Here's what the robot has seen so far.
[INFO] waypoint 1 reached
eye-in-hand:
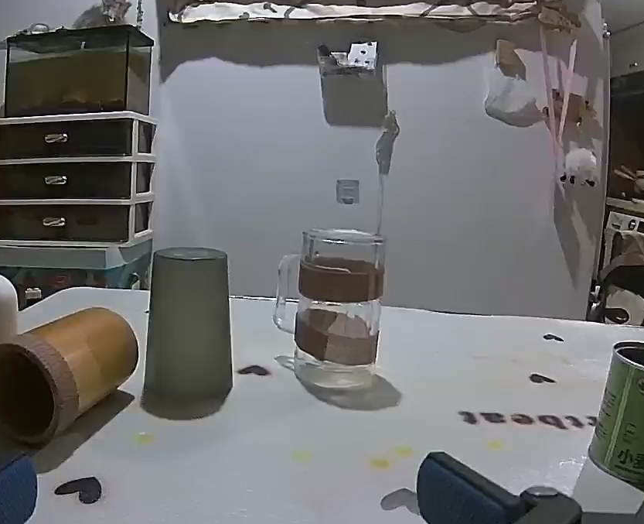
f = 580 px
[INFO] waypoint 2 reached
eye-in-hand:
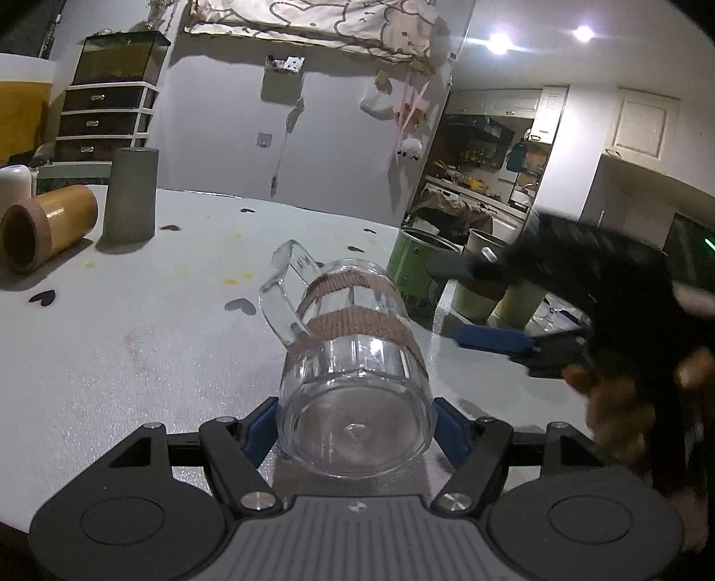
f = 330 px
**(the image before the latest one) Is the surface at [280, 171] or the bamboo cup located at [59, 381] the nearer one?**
the bamboo cup located at [59, 381]

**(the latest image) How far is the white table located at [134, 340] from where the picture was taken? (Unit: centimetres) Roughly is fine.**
20 cm

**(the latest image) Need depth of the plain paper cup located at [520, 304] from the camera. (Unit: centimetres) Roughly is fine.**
42 cm

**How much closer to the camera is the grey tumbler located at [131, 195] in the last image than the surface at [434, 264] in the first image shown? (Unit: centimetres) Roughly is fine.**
105 cm

